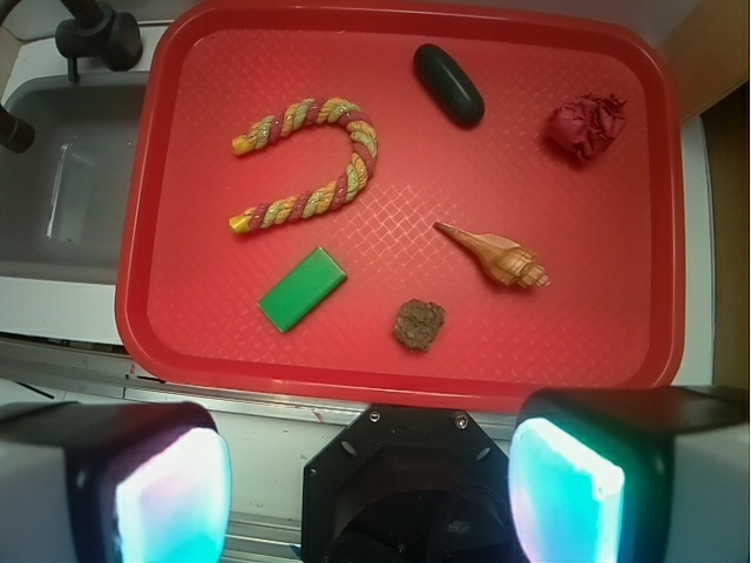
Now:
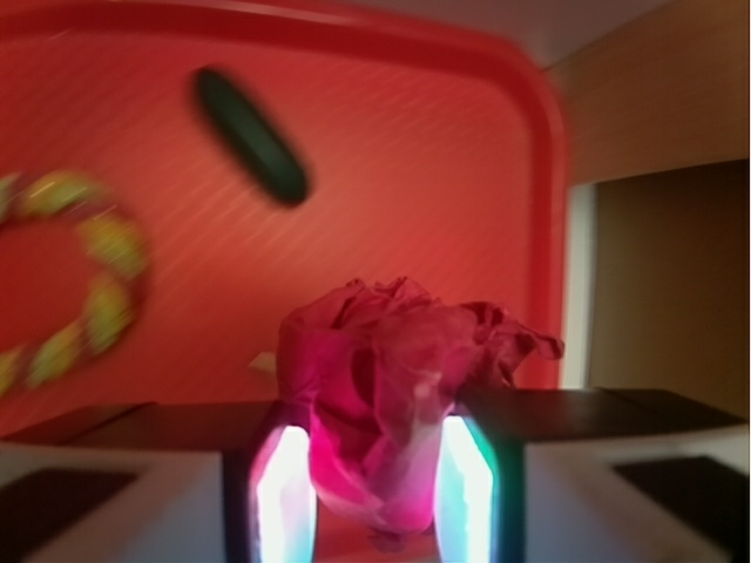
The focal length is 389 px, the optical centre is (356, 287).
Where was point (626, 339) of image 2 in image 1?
[741, 242]
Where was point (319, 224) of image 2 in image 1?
[486, 140]
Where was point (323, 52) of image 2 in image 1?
[492, 40]
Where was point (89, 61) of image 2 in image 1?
[358, 47]
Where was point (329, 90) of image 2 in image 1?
[496, 62]
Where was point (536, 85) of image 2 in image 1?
[644, 55]
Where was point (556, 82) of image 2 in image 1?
[661, 56]
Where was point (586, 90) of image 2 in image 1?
[681, 55]
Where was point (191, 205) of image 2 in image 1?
[408, 124]
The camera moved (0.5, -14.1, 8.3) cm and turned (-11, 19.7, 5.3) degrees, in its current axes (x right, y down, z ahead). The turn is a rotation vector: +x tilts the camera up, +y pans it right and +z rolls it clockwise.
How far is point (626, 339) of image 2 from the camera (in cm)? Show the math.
In image 1: (741, 242)
Lens distortion: too large to triangulate
Depth ≈ 23.2 cm
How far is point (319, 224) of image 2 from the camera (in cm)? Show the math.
In image 1: (486, 140)
Lens distortion: small
Corrected for the turn = (486, 140) rotated by (11, -19.7, -5.3) degrees = (335, 50)
Disparity in y = 50 − 224 = -174 px
Pixels from centre = 50 − 287 = -237 px
Depth = (focal length × move down − pixels from centre × move ahead) ÷ disparity = (389 × (-14.1) − (-237) × 8.3) ÷ (-174) = (-5484.9 − (-1967.1)) ÷ (-174) = -3517.8 ÷ (-174) = 20.2 cm
